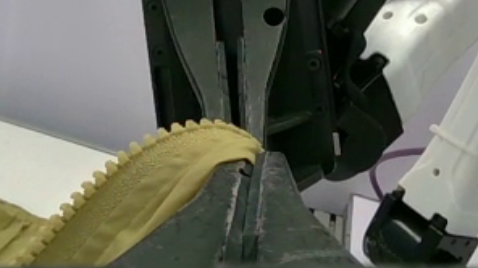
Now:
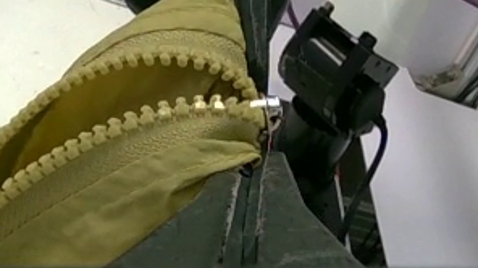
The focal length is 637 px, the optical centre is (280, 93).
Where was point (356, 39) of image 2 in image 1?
[428, 221]
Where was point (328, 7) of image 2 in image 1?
[400, 190]
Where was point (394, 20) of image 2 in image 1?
[462, 199]
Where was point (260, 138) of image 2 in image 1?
moved
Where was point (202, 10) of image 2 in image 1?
hidden
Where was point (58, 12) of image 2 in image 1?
hidden
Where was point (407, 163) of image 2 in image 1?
out of view
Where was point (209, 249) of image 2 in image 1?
on the gripper
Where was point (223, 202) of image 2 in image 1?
on the gripper
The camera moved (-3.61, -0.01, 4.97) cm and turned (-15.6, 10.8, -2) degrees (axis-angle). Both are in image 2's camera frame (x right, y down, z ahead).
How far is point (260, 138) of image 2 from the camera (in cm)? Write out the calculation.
Same point in image 1: it moved, so can't triangulate
Estimated depth ≈ 14.2 cm
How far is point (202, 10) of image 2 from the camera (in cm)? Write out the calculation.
Same point in image 1: hidden, so can't triangulate
Estimated depth ≈ 14.8 cm
